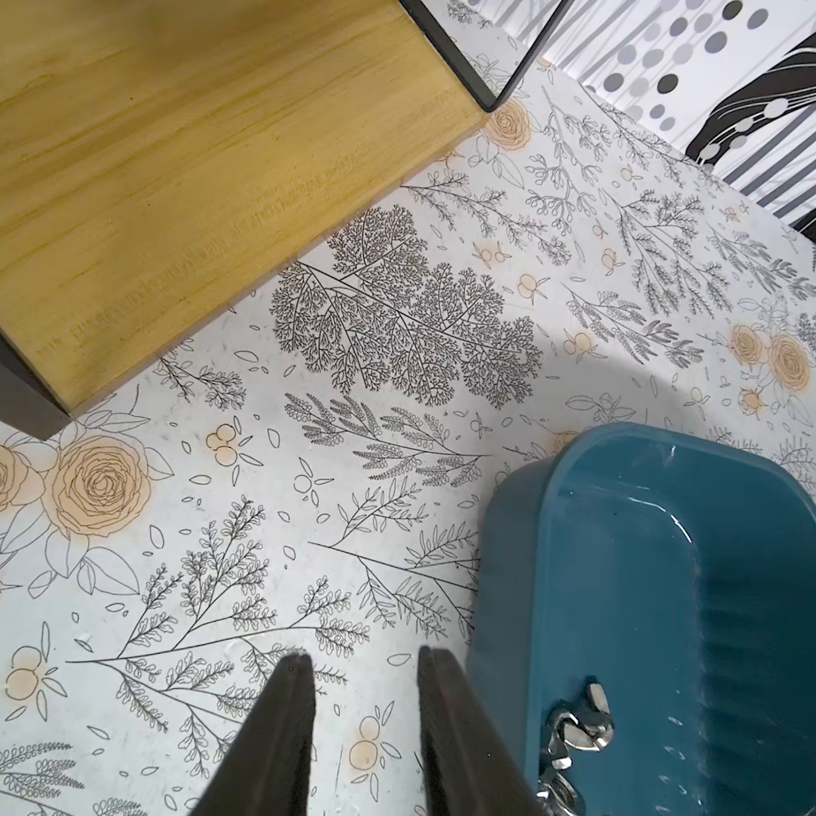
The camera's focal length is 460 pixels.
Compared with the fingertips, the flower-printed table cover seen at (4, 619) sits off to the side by 0.132 meters to the left.
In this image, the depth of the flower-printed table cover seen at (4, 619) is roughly 0.171 meters.
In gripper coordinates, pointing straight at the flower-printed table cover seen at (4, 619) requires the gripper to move down.
